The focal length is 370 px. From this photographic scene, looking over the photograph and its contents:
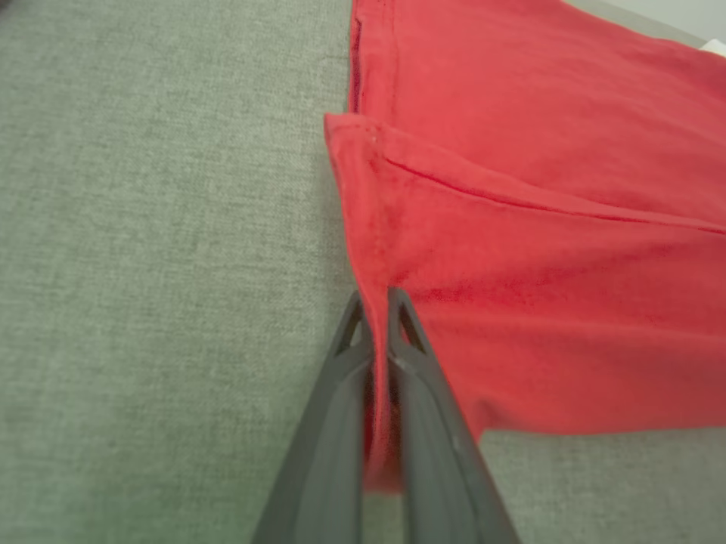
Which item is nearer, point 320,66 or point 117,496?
point 117,496

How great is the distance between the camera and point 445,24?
18.4 cm

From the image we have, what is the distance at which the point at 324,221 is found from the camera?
114mm

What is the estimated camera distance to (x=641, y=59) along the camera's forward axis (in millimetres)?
208

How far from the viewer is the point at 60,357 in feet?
0.280

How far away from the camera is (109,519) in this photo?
7.6cm

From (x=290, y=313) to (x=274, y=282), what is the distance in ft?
0.033

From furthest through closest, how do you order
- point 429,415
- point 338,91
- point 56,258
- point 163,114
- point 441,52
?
point 441,52, point 338,91, point 163,114, point 56,258, point 429,415

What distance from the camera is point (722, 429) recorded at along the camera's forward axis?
0.119 meters

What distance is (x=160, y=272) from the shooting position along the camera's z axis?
0.098 m

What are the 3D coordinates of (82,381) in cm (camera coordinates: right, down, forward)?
(-6.7, 2.6, 8.5)

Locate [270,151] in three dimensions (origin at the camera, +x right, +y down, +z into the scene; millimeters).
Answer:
(-30, -39, 120)

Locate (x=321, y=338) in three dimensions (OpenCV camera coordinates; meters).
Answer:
(-0.011, 0.018, 0.100)

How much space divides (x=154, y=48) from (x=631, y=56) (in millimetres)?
248

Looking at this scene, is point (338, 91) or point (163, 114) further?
point (338, 91)

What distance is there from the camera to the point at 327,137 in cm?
12.6

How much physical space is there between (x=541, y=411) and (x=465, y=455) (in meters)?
0.061

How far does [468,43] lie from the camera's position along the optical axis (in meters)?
0.181

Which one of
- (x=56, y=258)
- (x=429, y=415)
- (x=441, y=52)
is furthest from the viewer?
(x=441, y=52)

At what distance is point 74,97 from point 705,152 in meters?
0.267

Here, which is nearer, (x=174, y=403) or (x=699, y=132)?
(x=174, y=403)

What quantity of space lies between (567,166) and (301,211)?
0.114 m

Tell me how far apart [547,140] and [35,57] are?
19.4cm
